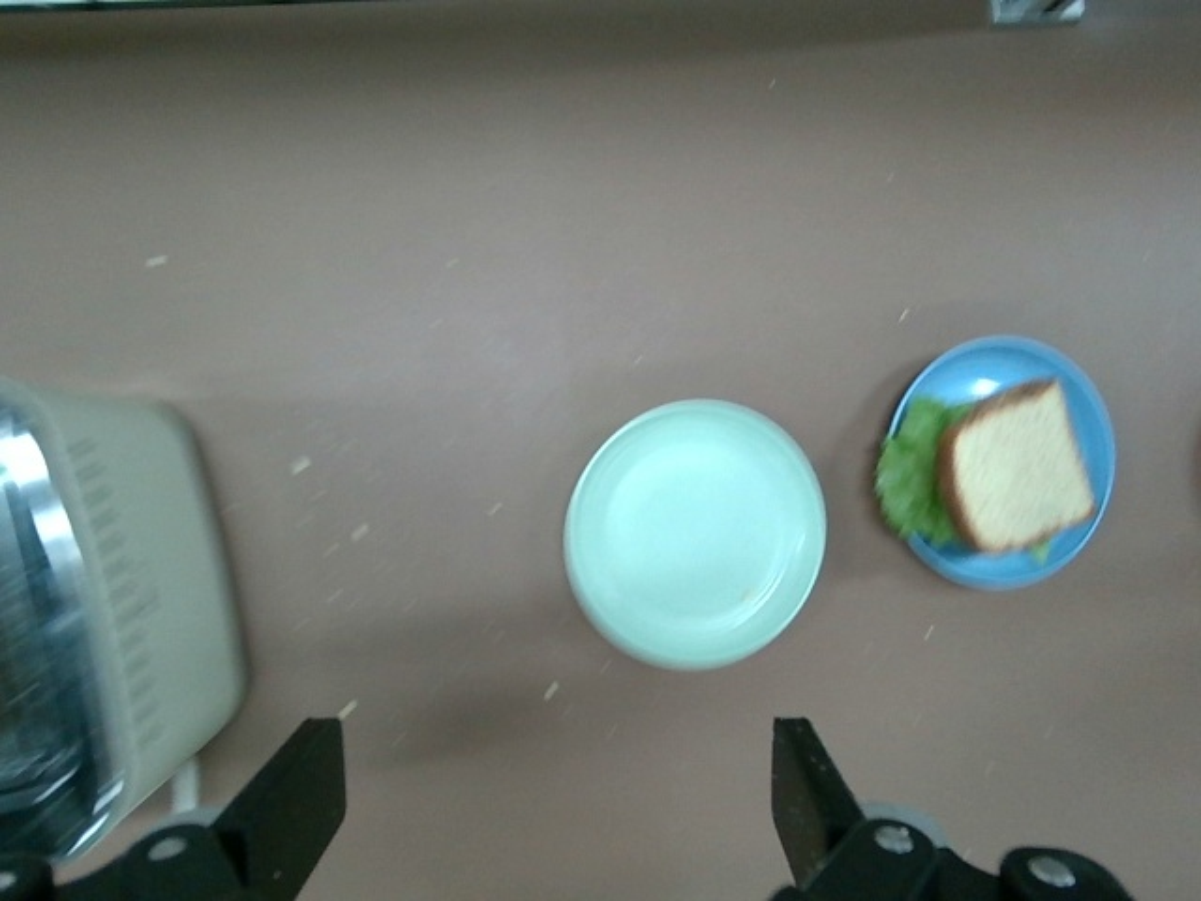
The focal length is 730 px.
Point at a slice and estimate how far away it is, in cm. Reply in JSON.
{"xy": [1016, 487], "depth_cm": 53.5}
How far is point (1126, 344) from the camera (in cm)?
61.6
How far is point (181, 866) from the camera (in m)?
0.099
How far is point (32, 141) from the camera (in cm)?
51.2
